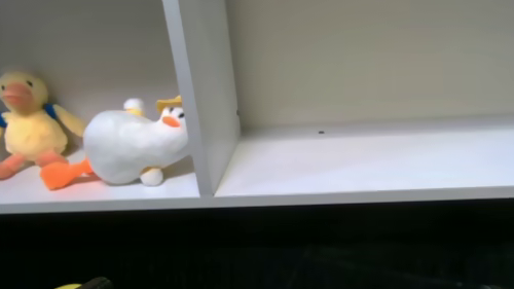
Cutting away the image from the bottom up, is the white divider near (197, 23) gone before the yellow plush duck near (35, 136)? no
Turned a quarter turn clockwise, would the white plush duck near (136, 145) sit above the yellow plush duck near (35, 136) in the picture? no
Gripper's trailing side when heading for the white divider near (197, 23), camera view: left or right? right
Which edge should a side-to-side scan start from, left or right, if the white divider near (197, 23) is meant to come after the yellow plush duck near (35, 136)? left
